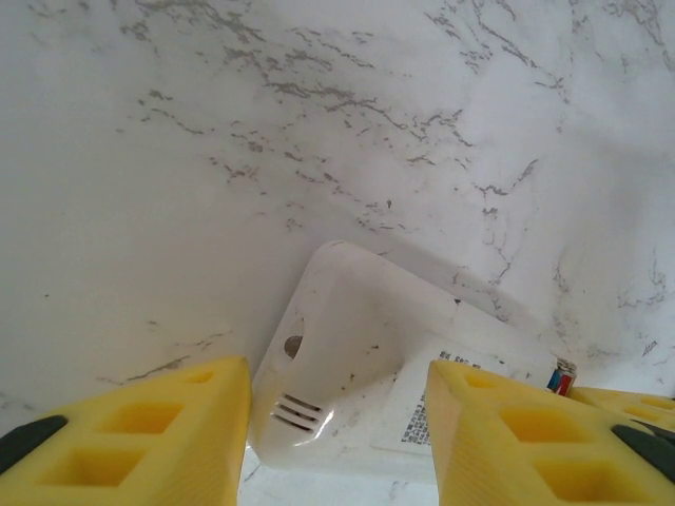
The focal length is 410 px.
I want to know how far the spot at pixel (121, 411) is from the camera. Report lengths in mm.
Somewhere near 68 millimetres.
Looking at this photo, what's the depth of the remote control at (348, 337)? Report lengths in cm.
9.1 centimetres.
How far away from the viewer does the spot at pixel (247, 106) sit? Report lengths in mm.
I'd say 88 millimetres.
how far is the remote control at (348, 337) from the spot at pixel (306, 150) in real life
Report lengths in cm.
They're about 4.4 centimetres apart.
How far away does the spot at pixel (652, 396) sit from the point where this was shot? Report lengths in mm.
That's 156 millimetres.
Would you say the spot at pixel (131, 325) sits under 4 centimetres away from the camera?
No
